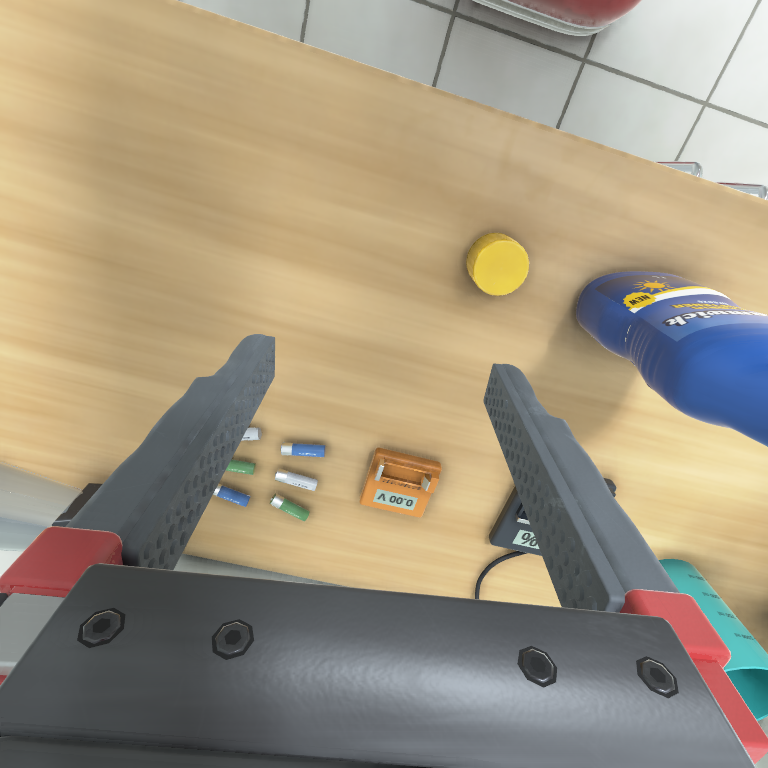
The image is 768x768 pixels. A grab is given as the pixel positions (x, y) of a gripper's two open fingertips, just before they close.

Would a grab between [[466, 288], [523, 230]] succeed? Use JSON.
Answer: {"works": true}

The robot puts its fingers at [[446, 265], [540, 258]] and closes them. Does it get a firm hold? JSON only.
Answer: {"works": true}

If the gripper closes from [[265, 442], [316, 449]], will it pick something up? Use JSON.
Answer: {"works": false, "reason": "finger_hits_object"}

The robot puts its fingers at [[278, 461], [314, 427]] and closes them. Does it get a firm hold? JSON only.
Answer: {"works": true}

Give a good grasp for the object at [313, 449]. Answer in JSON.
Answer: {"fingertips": [[303, 434], [304, 458]]}

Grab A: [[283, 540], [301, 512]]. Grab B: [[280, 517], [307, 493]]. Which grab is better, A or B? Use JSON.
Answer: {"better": "B", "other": "finger_hits_object"}

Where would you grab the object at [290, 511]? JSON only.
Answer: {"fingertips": [[282, 515], [299, 492]]}

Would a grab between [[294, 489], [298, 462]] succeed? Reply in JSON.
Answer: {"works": true}

